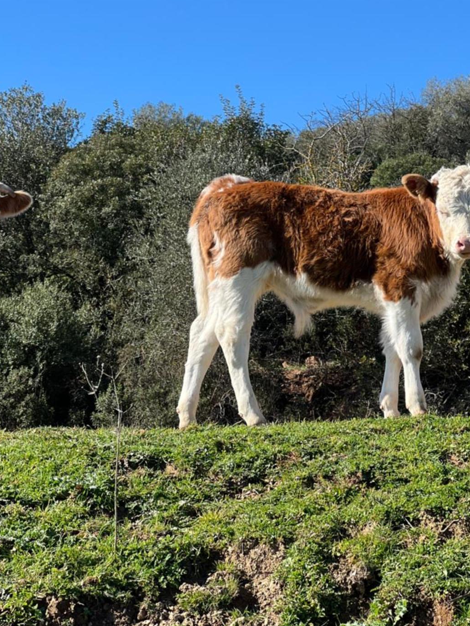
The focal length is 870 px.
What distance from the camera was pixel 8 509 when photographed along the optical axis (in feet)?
26.0

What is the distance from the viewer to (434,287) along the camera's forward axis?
11.1 m

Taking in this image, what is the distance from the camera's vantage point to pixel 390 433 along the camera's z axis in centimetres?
934

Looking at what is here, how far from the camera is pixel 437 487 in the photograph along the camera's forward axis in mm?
7670

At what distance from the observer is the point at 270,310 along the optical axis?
68.8 ft

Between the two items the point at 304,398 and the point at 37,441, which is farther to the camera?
the point at 304,398

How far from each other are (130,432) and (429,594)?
453 centimetres

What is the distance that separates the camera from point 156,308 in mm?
20170

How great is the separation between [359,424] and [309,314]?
6.72ft

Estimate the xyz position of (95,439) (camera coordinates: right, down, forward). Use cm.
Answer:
(-152, 138, 955)

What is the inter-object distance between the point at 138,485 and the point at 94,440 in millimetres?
1441

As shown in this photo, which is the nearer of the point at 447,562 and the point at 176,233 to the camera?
the point at 447,562

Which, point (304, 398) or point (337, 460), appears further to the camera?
point (304, 398)

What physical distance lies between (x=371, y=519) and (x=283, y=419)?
34.0 ft

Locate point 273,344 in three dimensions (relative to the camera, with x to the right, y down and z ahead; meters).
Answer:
(0.94, 0.77, 20.99)

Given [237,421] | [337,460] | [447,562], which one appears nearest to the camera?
[447,562]

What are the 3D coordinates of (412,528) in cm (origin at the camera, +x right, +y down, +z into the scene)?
(148, 179, 716)

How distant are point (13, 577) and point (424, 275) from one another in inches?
252

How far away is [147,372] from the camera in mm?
19582

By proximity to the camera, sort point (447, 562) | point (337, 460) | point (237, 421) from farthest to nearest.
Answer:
point (237, 421), point (337, 460), point (447, 562)

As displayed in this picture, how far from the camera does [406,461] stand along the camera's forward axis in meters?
8.29

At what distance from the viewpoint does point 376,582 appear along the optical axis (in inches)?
264

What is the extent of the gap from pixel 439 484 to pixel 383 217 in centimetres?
453
